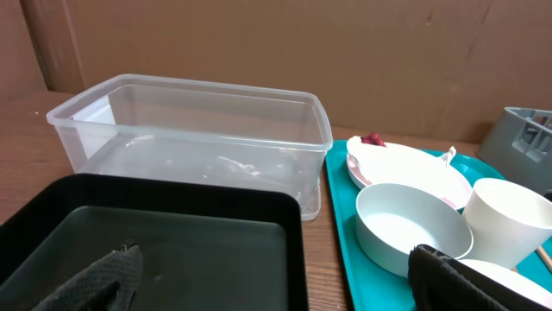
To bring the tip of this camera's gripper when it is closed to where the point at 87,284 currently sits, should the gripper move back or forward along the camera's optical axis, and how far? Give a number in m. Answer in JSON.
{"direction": "back", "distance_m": 0.027}

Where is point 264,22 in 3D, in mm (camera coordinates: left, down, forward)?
(25, -256, 533)

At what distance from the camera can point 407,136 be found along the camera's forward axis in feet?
2.045

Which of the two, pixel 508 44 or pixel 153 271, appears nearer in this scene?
pixel 153 271

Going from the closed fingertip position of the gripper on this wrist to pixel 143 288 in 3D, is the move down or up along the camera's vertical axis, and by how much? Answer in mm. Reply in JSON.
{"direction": "down", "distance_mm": 85}

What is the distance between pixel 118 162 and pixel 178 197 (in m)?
0.076

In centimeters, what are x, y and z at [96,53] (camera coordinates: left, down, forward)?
(40.0, -22.8, 61.2)

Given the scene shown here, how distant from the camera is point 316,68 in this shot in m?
0.568

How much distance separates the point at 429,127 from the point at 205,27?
20.39 inches

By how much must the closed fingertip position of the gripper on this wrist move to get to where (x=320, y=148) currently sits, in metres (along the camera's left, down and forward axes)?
(-0.047, -0.043, 0.204)

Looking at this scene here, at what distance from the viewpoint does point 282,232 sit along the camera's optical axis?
12.91 inches

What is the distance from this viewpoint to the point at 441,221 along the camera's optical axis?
1.075ft

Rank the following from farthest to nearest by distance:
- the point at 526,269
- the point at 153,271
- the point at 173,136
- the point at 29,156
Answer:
the point at 29,156 > the point at 526,269 > the point at 173,136 > the point at 153,271

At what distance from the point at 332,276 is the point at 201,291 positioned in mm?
129

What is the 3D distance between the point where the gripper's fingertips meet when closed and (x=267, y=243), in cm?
22.6

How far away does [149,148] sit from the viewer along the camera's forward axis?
304mm

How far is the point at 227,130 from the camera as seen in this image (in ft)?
1.582

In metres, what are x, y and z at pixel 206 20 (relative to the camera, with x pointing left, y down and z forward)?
(0.138, -0.265, 0.544)

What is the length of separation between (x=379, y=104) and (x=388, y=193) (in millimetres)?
301

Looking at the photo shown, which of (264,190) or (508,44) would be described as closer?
(264,190)

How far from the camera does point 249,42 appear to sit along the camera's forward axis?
55.6 centimetres

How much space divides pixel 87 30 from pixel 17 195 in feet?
1.358

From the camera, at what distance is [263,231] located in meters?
0.327

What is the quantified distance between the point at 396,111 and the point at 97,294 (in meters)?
0.625

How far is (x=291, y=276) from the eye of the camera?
10.93 inches

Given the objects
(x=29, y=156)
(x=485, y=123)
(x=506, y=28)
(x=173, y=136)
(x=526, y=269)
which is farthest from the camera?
(x=485, y=123)

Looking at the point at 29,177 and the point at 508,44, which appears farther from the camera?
the point at 508,44
